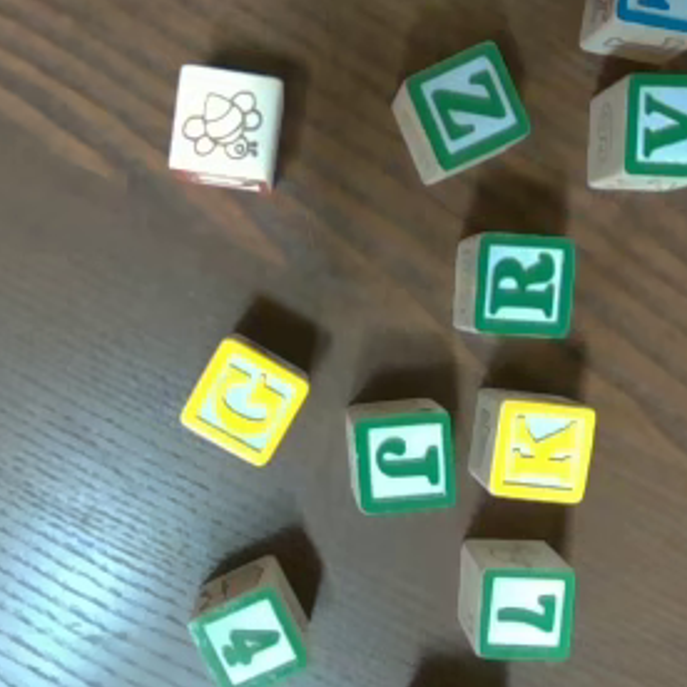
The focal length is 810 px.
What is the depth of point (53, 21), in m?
0.261
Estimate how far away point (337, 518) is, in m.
0.280
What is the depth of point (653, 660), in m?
0.289
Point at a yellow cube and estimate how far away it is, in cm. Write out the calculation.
Pixel: (247, 394)
Endpoints: (219, 446), (271, 355)
Size in pixels = sqrt((271 - 219)^2 + (446 - 355)^2) = 105 px
Real size ≈ 3.2 cm
Distance = focal length * real size / size in pixels = 810 * 3.2 / 105 = 24.7 cm
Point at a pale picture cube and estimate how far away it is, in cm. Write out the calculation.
Pixel: (232, 103)
Endpoints: (219, 184), (234, 71)
Size in pixels = sqrt((234 - 219)^2 + (184 - 71)^2) = 114 px
Real size ≈ 3.3 cm
Distance = focal length * real size / size in pixels = 810 * 3.3 / 114 = 23.4 cm
